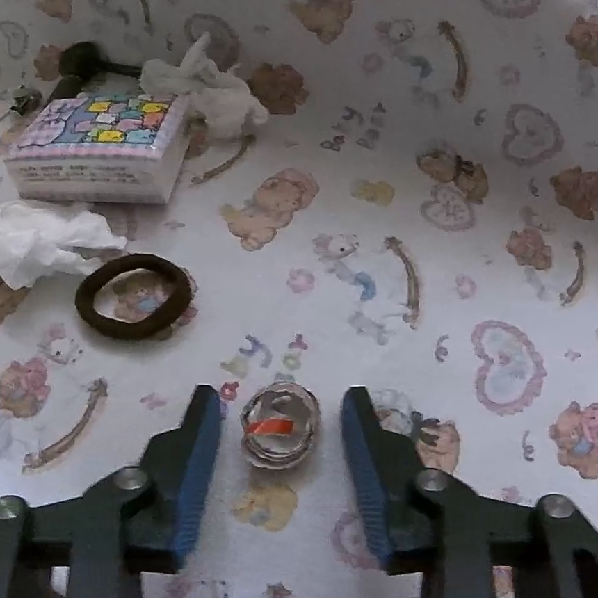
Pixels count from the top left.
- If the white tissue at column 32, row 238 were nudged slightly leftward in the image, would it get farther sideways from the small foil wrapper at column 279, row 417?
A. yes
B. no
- A
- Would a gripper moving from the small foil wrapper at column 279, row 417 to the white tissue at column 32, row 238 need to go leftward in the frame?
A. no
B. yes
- B
